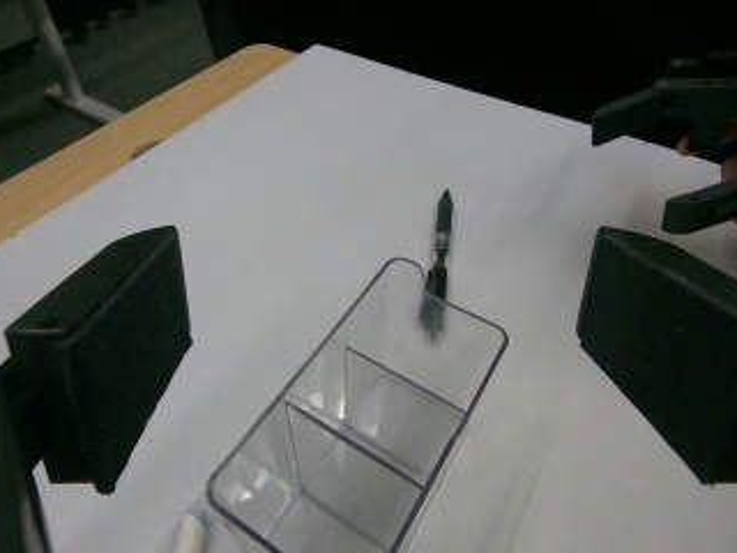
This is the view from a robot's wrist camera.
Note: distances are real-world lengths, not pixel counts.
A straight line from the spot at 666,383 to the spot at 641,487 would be two hundred twenty-five millimetres long.
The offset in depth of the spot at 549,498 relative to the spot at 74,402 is one hundred ninety-six millimetres.
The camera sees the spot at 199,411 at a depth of two hundred eighty-five millimetres.
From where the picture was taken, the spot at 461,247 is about three hundred seventy-nine millimetres away.
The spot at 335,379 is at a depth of two hundred twenty-four millimetres.
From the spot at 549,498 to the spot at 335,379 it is one hundred thirty-three millimetres.
